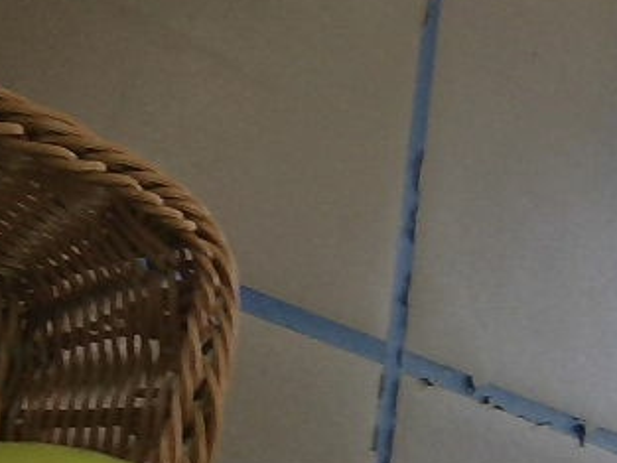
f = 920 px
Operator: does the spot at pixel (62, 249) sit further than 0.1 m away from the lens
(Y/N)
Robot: Y
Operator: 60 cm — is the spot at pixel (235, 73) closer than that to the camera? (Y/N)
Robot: Y
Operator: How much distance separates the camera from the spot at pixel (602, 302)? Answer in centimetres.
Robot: 48.9
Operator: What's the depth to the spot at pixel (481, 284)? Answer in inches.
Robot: 17.1
